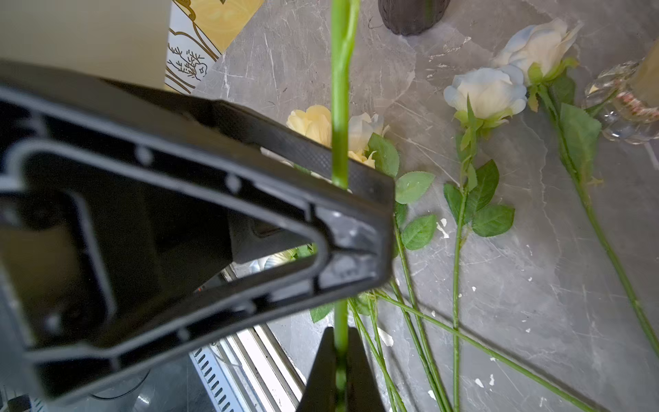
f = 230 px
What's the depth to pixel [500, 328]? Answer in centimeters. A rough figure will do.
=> 27 centimeters.
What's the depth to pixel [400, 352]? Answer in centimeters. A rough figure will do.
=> 29 centimeters.
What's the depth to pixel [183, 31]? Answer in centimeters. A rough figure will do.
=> 44 centimeters.
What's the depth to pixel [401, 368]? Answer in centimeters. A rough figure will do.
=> 29 centimeters.
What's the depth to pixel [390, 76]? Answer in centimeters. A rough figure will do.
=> 35 centimeters.
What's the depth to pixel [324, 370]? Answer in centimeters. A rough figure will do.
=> 7 centimeters.
